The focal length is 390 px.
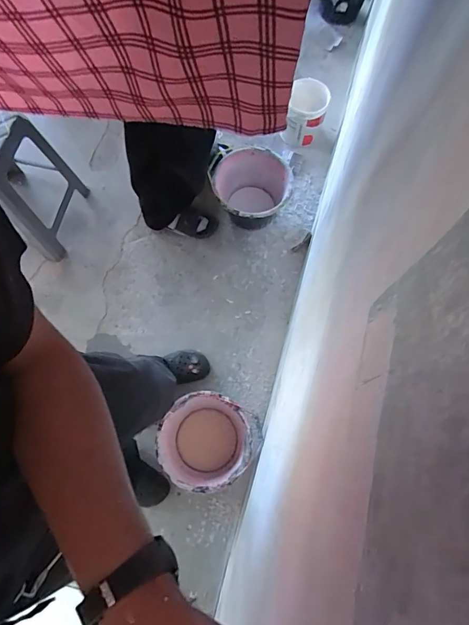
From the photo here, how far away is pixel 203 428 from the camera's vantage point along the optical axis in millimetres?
1354

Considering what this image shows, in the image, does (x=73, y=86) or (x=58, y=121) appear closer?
(x=73, y=86)

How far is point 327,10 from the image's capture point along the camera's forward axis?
2.20 m

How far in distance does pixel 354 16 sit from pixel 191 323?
1976mm

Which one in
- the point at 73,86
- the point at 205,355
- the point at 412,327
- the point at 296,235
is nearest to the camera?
the point at 412,327

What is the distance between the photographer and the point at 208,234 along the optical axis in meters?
1.62

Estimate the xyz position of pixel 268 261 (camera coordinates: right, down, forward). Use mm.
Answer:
(135, -202, 1587)

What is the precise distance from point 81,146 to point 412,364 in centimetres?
179.8

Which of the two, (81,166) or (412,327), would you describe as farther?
(81,166)

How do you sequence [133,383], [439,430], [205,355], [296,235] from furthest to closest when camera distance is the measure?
[296,235], [205,355], [133,383], [439,430]

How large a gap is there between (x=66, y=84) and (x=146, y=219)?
997 mm

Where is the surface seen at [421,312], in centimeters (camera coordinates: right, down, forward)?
(13.8, 0.0, 29.2)

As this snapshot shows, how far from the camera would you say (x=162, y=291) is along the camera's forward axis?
155.9cm

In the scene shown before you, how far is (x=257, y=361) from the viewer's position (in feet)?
4.77

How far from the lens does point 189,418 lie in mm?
1371

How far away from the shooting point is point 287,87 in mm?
553

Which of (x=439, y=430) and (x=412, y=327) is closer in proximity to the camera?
(x=439, y=430)

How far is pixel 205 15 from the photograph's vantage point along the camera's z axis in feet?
1.47

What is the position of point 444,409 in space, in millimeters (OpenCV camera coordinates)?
(116, 54, 221)

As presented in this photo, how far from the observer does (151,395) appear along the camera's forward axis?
0.79m

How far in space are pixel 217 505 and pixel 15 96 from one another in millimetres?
1247

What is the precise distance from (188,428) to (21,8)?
1.18 m

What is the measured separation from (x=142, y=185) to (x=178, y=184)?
0.657ft
